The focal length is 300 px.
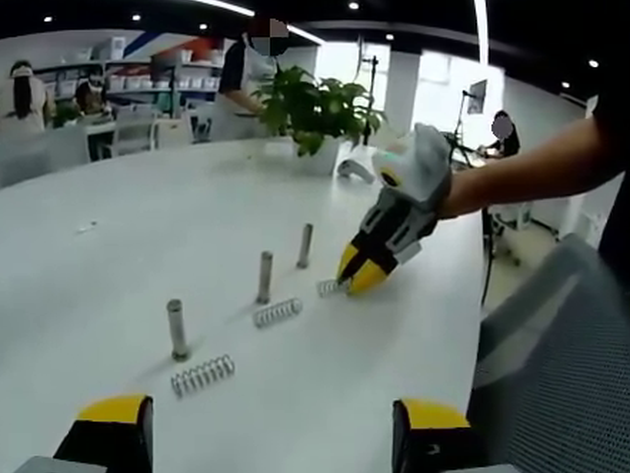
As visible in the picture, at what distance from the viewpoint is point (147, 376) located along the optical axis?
195 millimetres

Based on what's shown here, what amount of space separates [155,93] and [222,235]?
16.874 ft

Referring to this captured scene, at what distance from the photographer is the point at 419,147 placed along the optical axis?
0.277m

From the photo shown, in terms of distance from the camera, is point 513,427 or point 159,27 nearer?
point 513,427

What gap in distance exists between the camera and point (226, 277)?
0.344 meters

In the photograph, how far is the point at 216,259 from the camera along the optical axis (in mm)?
380

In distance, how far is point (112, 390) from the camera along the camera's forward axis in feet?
0.565

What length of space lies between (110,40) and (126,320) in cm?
544.6

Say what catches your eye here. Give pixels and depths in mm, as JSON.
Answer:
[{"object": "plant", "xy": [316, 110], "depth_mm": 811}]

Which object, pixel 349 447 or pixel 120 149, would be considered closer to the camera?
pixel 349 447

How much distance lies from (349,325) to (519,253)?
3.630 m

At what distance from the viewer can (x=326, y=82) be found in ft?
2.697

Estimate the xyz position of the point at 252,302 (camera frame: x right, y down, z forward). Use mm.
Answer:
(-66, 70, 310)

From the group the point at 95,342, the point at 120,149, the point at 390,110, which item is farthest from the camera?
the point at 390,110

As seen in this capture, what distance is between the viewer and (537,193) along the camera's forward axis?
0.306 meters

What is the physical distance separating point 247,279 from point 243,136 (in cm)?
131.6

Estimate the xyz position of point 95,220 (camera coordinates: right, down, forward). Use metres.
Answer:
(-0.389, -0.036, 0.436)

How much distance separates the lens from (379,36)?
14.789 ft
